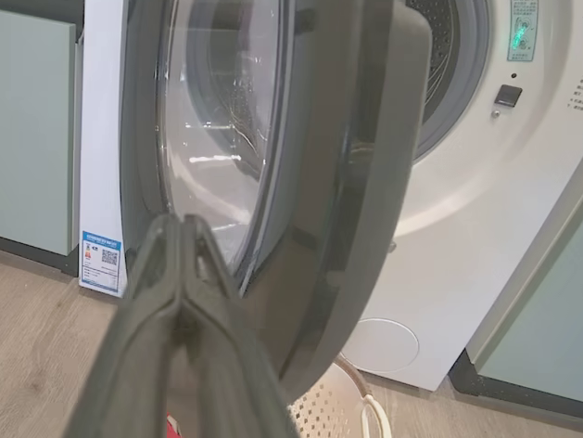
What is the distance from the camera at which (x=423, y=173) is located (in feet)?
1.993

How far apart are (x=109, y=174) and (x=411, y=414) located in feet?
1.905

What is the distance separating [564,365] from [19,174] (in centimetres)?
83.9

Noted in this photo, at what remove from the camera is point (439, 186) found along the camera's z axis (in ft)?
1.992

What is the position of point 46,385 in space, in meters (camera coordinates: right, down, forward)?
(-0.345, 0.241, 0.617)

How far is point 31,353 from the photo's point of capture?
653 millimetres

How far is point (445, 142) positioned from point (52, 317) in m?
0.642

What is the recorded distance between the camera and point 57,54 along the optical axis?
0.532 metres

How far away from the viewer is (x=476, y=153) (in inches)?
22.86

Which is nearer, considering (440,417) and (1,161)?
(1,161)

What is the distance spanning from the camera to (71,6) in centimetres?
50.2

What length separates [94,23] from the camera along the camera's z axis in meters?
0.507

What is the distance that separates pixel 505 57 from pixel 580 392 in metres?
0.516

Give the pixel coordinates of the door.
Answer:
(335, 133)

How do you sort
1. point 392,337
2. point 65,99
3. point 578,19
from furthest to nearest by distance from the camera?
point 392,337
point 65,99
point 578,19

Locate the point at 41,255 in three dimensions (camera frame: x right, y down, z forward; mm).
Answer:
(-436, 69, 745)

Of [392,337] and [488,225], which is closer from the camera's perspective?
[488,225]

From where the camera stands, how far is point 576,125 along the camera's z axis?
53.7 cm
